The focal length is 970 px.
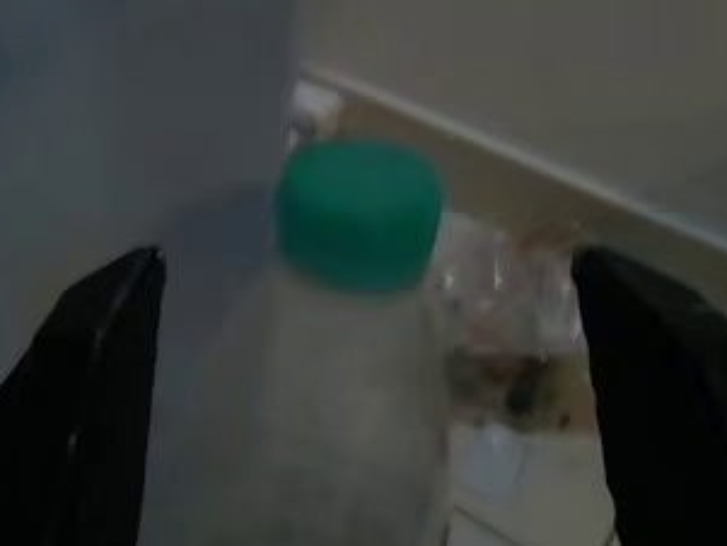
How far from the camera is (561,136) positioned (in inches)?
37.30

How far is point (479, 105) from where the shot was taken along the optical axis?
97.2 centimetres

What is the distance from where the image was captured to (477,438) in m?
0.817

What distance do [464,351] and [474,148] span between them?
0.262 meters

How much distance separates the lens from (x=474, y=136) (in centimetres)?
98.3

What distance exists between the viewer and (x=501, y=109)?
0.962m

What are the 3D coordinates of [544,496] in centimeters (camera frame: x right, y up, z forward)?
(14.0, -17.3, 78.9)

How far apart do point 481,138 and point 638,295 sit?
90.1cm

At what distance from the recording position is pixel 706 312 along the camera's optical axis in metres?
0.091

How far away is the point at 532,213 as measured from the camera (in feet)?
3.245

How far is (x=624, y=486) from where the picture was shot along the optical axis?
10.0 centimetres

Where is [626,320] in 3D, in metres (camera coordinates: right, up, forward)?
(0.025, -0.004, 0.097)
